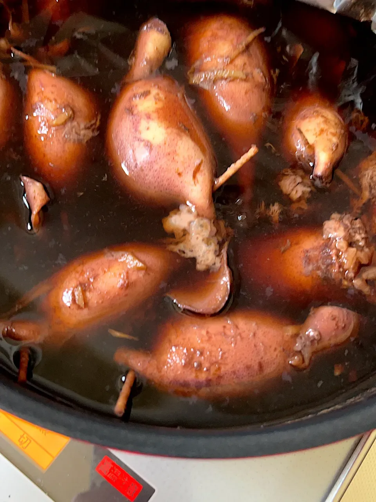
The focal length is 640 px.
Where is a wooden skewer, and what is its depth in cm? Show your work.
Location: (125, 394)
Endpoints: (117, 415), (132, 369)
Size in pixels = √((132 − 117)² + (415 − 369)²) = 48 px
Physical size ≈ 2.4 cm
Distance = focal length × physical size / size in pixels = 640 × 2.4 / 48 = 32.0 cm
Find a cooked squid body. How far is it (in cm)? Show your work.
Location: (235, 351)
Endpoints: (119, 363), (357, 326)
Size in pixels = √((357 − 119)² + (363 − 326)²) = 241 px
Physical size ≈ 12.8 cm
Distance = focal length × physical size / size in pixels = 640 × 12.8 / 241 = 34.0 cm
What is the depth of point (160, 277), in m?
0.350
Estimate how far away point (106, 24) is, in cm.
38.6
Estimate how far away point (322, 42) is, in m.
0.389
